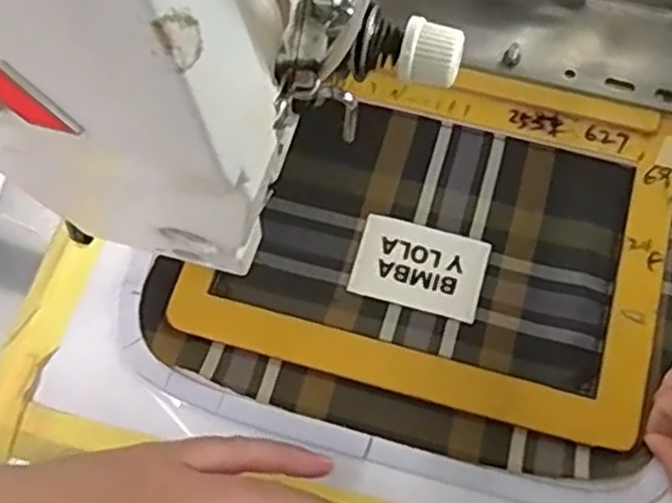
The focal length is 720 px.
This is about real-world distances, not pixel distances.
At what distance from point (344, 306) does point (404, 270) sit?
0.033 m

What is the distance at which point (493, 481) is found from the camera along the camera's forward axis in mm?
302

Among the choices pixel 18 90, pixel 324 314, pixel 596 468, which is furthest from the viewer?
pixel 324 314

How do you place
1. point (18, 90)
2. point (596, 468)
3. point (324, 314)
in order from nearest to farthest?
point (18, 90) → point (596, 468) → point (324, 314)

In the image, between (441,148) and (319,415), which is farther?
(441,148)

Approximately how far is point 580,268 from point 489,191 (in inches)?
2.27

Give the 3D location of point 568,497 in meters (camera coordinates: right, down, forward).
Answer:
(0.098, 0.104, 0.299)

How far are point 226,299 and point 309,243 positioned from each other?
0.154 feet

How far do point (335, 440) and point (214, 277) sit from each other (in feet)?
0.307

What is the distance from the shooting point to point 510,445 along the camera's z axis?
1.014 feet

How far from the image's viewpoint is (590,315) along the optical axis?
1.071 feet

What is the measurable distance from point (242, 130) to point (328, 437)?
18.7 centimetres

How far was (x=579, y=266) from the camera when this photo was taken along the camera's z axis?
1.104 ft

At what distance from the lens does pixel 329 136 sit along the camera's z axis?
0.371 meters

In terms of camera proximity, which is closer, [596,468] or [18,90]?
[18,90]

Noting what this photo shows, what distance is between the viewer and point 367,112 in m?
0.371

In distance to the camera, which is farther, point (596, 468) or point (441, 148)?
point (441, 148)

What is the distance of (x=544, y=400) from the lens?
313 mm

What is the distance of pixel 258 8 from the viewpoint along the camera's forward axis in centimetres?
16.1

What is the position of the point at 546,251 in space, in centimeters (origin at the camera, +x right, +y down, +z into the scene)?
(10.0, 0.0, 34.0)

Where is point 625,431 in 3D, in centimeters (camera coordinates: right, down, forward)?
(12.5, 7.8, 30.5)

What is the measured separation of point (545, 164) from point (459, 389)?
0.122 m

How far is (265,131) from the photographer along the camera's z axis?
0.174m
